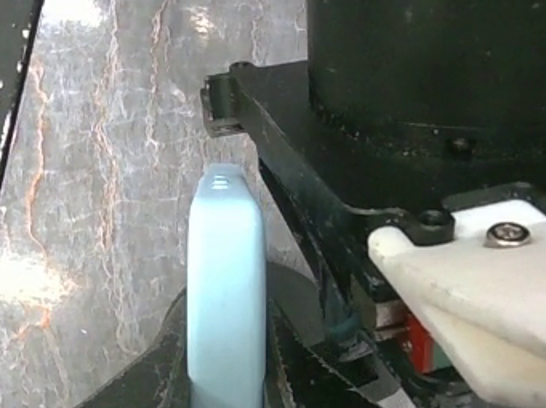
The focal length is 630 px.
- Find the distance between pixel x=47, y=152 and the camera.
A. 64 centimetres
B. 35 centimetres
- B
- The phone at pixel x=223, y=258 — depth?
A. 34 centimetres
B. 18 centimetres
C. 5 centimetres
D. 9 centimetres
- D
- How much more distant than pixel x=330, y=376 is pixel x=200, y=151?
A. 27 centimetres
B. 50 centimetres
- A
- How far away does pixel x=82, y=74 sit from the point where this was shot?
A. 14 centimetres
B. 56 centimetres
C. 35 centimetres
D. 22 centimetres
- C
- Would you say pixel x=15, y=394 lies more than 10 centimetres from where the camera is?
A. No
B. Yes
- B
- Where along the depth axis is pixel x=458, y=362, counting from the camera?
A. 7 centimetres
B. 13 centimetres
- A
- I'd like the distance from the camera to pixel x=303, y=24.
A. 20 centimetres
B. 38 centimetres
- B
